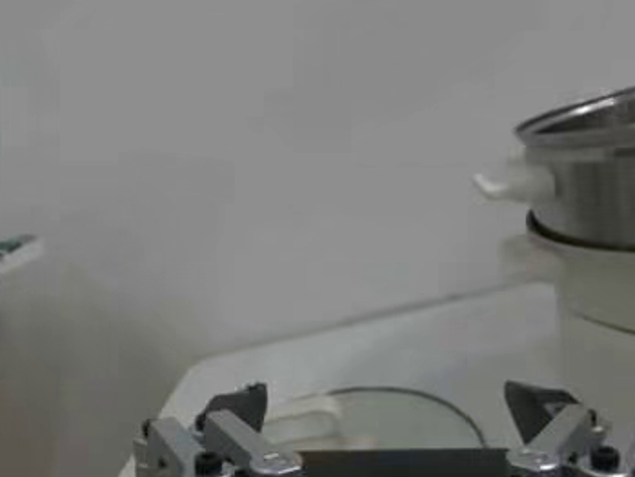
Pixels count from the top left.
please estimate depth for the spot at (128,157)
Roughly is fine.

75 cm

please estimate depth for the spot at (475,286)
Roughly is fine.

75 cm

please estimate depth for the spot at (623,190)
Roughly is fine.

33 cm

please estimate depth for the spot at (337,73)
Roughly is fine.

71 cm

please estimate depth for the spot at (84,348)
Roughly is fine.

81 cm

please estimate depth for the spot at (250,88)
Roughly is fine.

72 cm

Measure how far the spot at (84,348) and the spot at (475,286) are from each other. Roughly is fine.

52 cm

